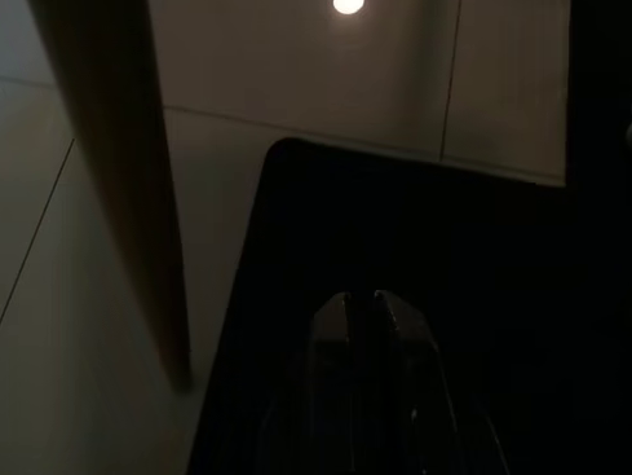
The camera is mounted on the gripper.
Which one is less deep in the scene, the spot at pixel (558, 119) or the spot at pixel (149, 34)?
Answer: The spot at pixel (149, 34).
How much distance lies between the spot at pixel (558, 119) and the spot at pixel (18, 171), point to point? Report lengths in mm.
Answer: 880 millimetres.
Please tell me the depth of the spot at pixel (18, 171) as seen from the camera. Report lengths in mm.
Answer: 816 millimetres.
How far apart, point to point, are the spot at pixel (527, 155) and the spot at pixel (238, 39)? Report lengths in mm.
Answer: 525 millimetres.
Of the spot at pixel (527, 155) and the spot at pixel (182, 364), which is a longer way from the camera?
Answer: The spot at pixel (527, 155).
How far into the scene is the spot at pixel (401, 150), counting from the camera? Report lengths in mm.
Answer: 841 millimetres.
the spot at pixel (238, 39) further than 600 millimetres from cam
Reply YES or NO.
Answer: YES.
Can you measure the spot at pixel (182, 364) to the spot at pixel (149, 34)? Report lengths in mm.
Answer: 475 millimetres.
